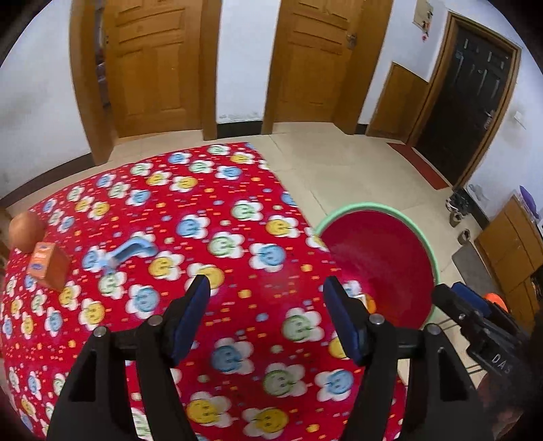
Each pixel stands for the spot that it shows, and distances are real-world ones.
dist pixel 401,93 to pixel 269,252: 2.3 m
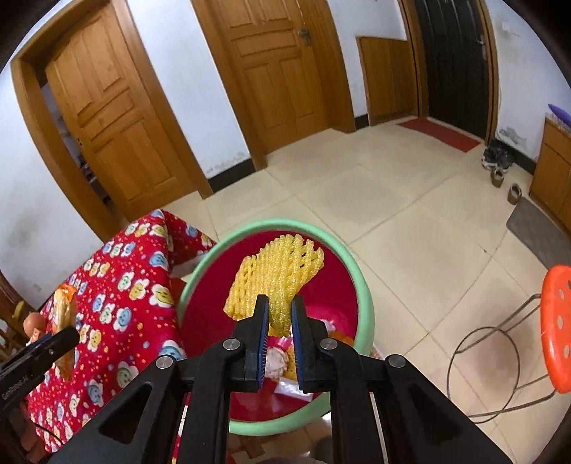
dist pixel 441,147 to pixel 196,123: 1.8 m
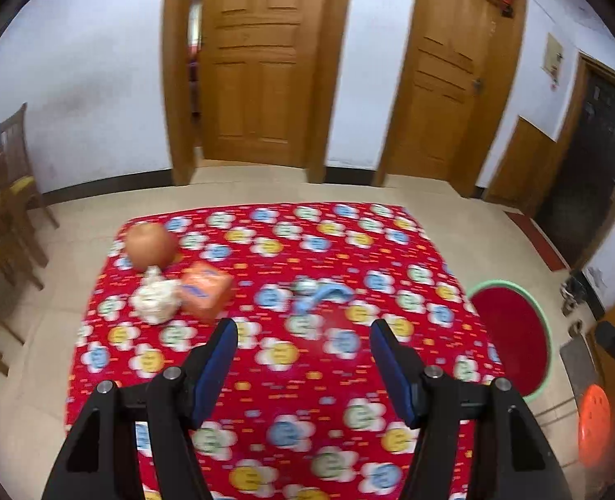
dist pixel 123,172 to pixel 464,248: 2.2 m
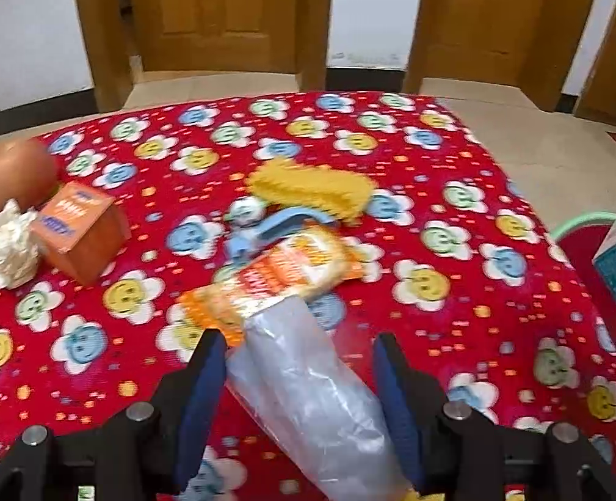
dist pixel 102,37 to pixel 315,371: 1.6 m
